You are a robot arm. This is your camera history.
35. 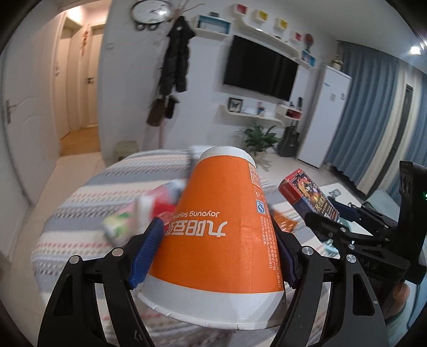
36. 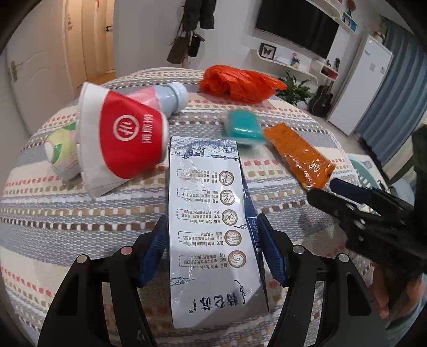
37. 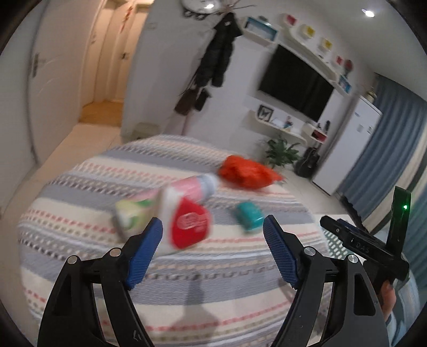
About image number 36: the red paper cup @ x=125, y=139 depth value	4.2in
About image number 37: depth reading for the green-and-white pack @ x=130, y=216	6.5in
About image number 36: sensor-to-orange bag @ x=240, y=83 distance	8.4in
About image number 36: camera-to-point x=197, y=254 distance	3.5in
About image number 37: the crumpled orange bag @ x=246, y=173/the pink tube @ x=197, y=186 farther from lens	the crumpled orange bag
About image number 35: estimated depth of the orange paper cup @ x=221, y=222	3.1in
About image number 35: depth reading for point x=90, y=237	8.4in
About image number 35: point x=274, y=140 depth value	74.7in
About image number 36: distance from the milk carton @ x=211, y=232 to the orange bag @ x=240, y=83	8.3in
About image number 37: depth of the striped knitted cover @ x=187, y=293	6.5in
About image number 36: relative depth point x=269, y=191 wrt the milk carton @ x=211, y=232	2.5in
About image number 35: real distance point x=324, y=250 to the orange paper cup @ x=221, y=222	14.1in
